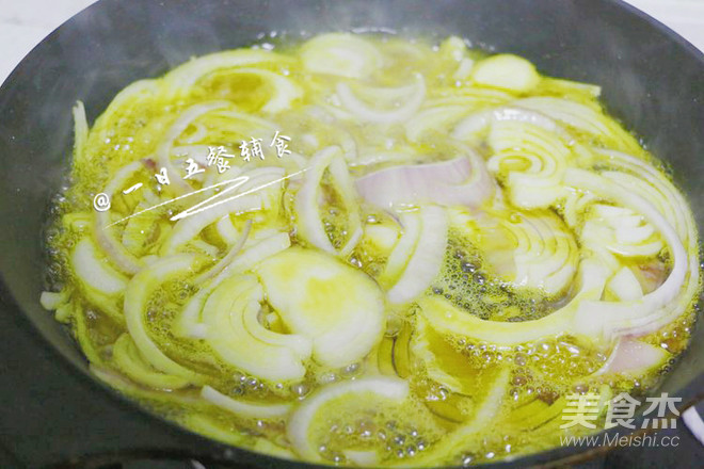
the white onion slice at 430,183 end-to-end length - 53mm
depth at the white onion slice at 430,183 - 407mm
